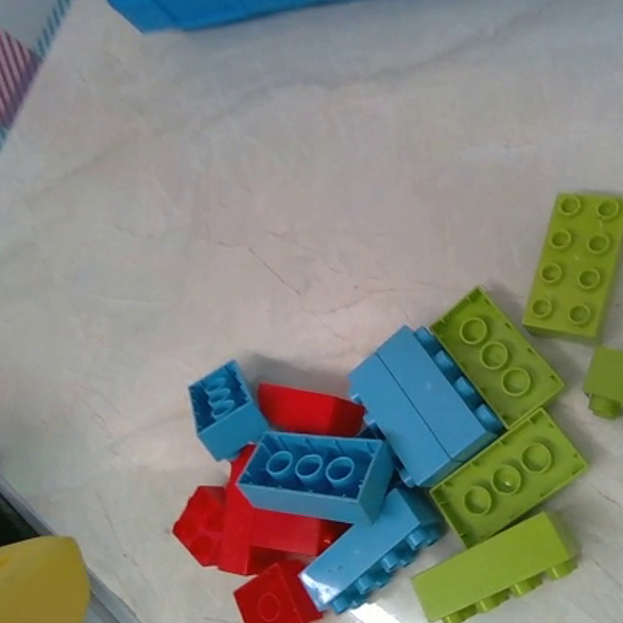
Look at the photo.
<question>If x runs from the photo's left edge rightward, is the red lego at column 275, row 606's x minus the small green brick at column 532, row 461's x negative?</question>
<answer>yes</answer>
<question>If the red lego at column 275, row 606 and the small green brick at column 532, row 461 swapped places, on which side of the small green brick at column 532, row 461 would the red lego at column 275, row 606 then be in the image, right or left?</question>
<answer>right</answer>
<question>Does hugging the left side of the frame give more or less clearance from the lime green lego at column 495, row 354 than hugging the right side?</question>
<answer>more</answer>
